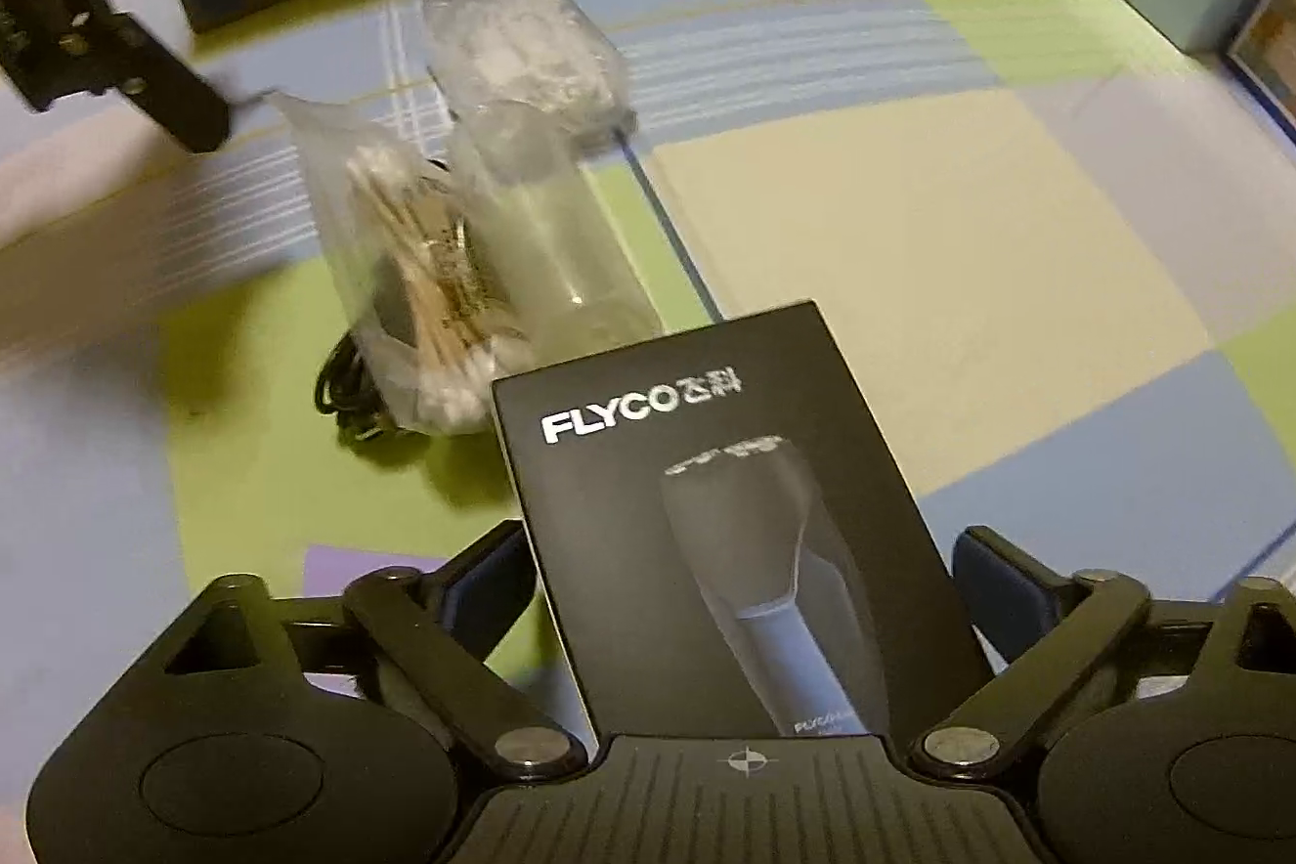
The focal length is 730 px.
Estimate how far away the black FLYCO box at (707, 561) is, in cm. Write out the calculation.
Actual size ≈ 6.1 cm
Edges: (552, 608), (912, 500)
Size in pixels = √((912 − 552)² + (608 − 500)²) = 376 px
Distance = focal length × actual size ÷ size in pixels = 730 × 6.1 ÷ 376 = 11.8 cm
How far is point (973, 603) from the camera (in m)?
0.117
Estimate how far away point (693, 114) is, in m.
0.245
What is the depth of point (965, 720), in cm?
6.1
